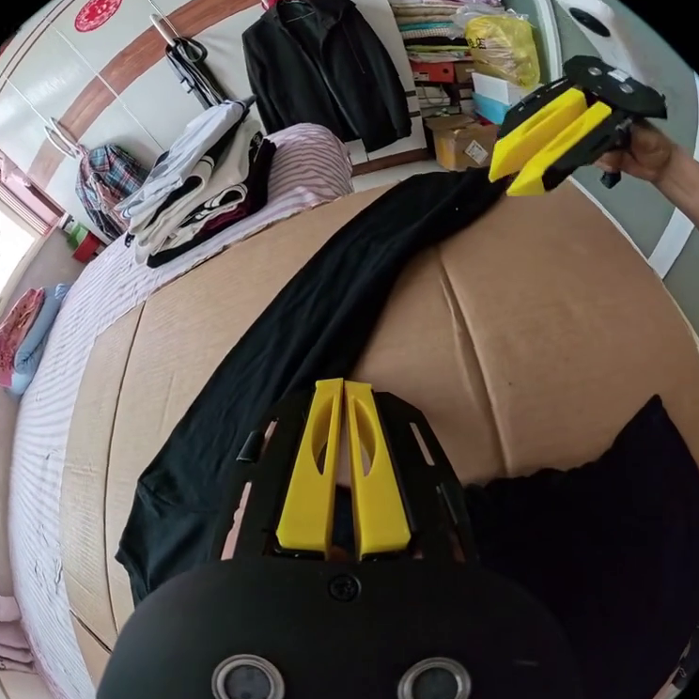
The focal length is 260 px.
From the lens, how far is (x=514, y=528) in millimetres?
119

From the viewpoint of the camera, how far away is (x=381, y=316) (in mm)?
231

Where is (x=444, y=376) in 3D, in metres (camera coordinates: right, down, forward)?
(0.072, 0.019, 0.192)

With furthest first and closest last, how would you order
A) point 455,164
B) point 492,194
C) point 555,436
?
point 455,164
point 492,194
point 555,436

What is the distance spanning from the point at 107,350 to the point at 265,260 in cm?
43.4

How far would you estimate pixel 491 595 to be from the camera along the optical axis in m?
0.037

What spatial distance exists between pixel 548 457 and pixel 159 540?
0.372 m

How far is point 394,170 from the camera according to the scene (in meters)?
1.480

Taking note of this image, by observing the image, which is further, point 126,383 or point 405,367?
point 126,383

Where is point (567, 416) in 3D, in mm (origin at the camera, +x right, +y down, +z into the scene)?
(158, 42, 149)

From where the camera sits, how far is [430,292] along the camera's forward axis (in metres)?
0.229

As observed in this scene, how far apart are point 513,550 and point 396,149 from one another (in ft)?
6.123

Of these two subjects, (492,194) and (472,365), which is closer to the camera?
(472,365)

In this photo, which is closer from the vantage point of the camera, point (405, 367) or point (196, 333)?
point (405, 367)

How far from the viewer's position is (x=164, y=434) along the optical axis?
0.259 m

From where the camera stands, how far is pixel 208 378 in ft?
0.886

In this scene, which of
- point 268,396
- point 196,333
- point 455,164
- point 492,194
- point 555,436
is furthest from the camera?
point 455,164

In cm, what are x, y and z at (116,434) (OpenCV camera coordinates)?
(-36.3, 12.0, 29.6)

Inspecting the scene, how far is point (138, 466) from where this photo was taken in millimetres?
253

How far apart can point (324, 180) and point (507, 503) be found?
56.9 cm

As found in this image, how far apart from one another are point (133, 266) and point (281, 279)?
68.4cm

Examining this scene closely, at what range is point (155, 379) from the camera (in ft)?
1.015

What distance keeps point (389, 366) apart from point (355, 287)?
0.286ft
